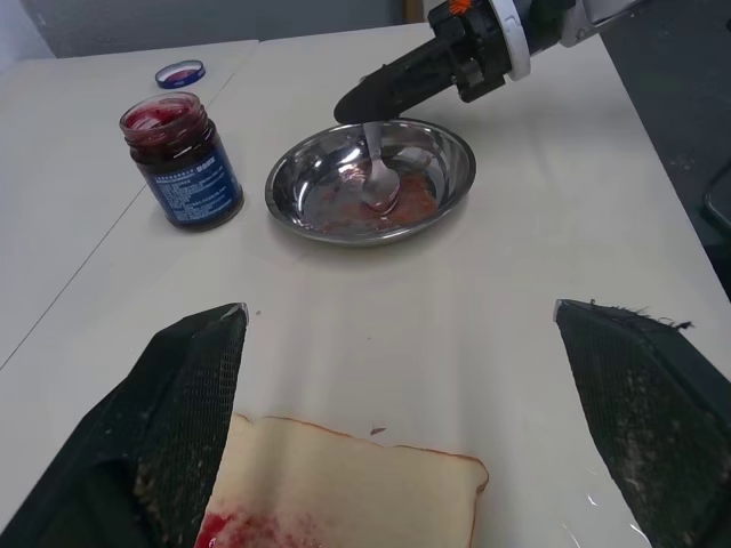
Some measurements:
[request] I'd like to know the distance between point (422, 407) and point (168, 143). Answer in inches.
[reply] ~8.3 inches
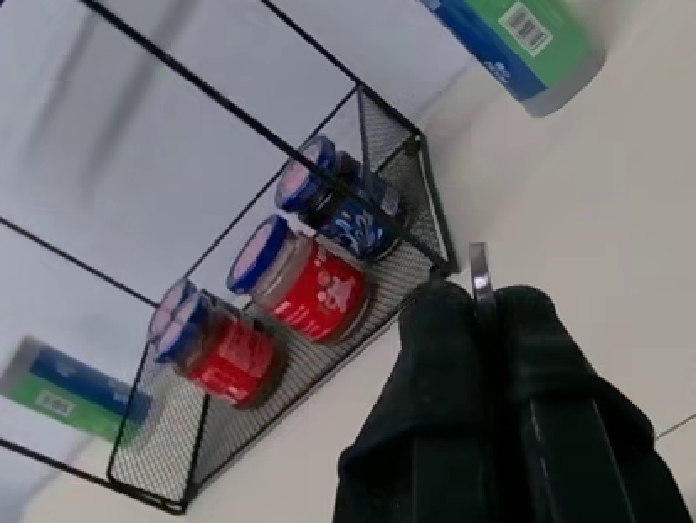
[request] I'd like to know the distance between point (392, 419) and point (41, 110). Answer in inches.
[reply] ~23.2 inches
